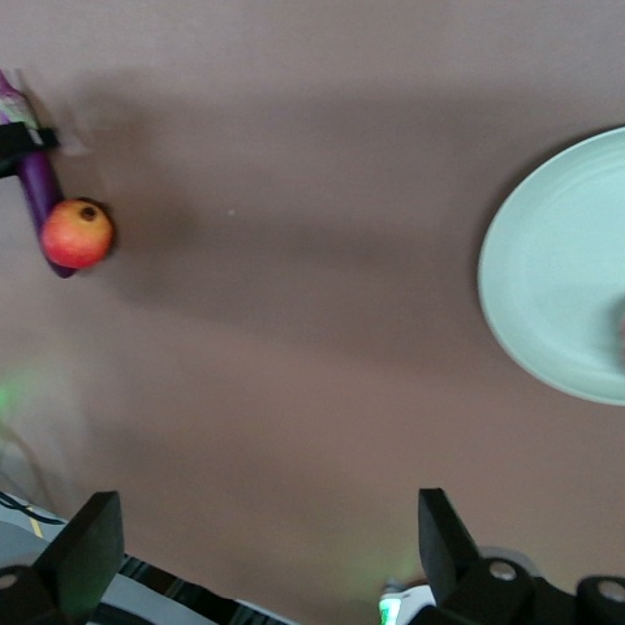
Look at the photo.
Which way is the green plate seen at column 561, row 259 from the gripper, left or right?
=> For alignment with the green plate seen at column 561, row 259, the direction of travel is right.
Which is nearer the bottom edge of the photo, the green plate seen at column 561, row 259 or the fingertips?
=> The fingertips are nearer the bottom of the photo than the green plate seen at column 561, row 259.
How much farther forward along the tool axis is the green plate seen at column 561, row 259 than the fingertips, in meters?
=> Moving straight along its axis, the tool tip reaches the level of the green plate seen at column 561, row 259 after 0.255 meters.
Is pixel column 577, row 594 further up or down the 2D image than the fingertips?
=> In the 2D image, pixel column 577, row 594 appears further down.
